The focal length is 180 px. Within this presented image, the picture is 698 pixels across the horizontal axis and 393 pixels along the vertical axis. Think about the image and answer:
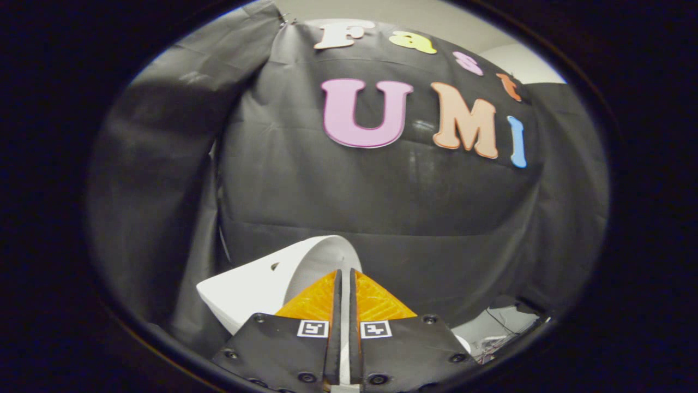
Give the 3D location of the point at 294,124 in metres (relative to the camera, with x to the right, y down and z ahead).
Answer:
(-0.194, -0.300, 0.517)

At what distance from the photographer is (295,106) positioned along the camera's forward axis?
1.652 ft

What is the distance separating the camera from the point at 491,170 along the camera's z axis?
0.56m

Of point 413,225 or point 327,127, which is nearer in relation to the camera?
point 327,127

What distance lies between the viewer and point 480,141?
0.52 metres

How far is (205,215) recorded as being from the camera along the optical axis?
0.41 m

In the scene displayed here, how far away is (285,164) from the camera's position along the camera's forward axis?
53.6 cm

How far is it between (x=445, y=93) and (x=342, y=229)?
0.70 meters

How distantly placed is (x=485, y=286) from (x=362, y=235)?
798 millimetres

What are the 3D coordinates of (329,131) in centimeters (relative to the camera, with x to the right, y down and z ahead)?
(-7.6, -26.3, 52.6)

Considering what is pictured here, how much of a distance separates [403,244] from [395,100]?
1.909ft

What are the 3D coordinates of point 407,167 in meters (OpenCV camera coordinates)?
(0.180, -0.134, 0.556)

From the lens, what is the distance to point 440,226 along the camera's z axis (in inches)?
23.91

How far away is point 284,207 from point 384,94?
55.5cm

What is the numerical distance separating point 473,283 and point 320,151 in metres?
0.98

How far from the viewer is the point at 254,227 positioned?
0.56 metres

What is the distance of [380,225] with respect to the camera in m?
0.59

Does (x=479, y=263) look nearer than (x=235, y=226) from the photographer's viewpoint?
No

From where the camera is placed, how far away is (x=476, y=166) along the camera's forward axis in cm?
55.6

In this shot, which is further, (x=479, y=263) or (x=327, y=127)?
(x=479, y=263)

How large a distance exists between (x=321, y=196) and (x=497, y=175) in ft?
2.40
